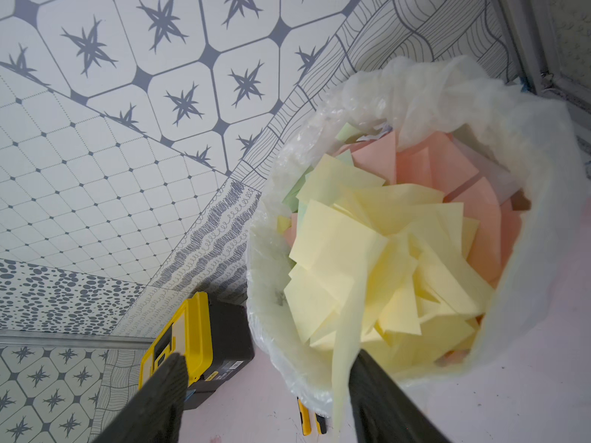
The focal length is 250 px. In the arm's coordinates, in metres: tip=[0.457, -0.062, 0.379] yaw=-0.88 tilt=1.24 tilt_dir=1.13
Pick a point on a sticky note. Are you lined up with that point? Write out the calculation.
Sticky note: pixel (481, 208)
Spot straight below the gripper: (510, 384)
Error right in the picture ≈ 0.069 m, ignoring height (the point only appears left of the landing spot because of the viewpoint)
Error up in the picture ≈ 0.078 m
Picture right, in the arm's axes = (cos(yaw), sin(yaw)) = (cos(-0.88), sin(-0.88)) = (0.637, -0.771)
Picture up, in the arm's axes = (-sin(yaw), cos(yaw)) = (0.771, 0.637)
Move = error right × picture right + error up × picture up = 0.069 × (0.637, -0.771) + 0.078 × (0.771, 0.637) = (0.104, -0.004) m
Target = tip + move = (0.457, -0.062) + (0.104, -0.004) = (0.561, -0.066) m
Distance to move = √(0.104² + (-0.004)²) = 0.104 m
Lined up (within 0.02 m)? 0.104 ≥ 0.02, so no
